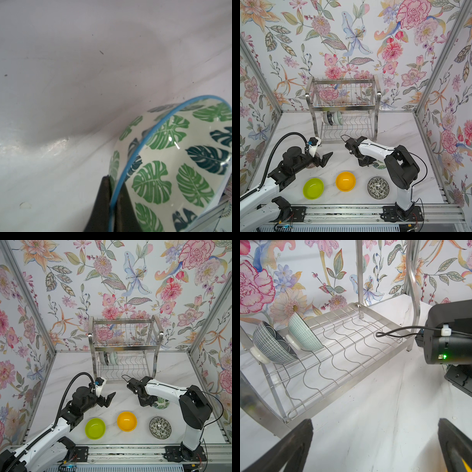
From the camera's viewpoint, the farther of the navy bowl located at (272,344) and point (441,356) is the navy bowl located at (272,344).
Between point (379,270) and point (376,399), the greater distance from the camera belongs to point (379,270).
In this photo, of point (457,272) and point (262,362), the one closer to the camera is point (262,362).
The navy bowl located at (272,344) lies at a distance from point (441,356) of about 330 mm.
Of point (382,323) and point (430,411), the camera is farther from point (382,323).
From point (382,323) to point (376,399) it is 267 mm.
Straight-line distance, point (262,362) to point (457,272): 813 mm.
